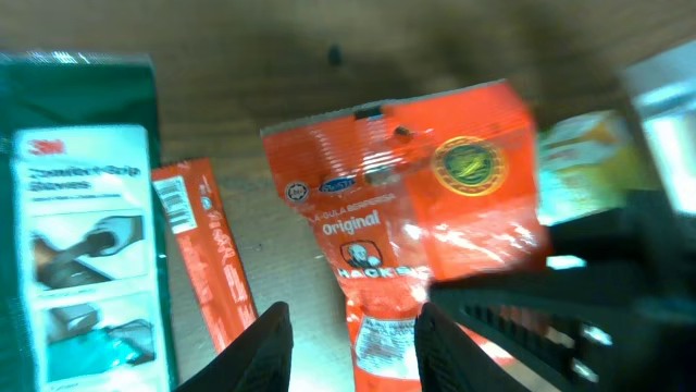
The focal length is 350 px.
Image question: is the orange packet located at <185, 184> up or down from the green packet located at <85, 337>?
up
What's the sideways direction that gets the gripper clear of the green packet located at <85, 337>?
right
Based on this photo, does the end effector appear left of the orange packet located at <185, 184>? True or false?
false
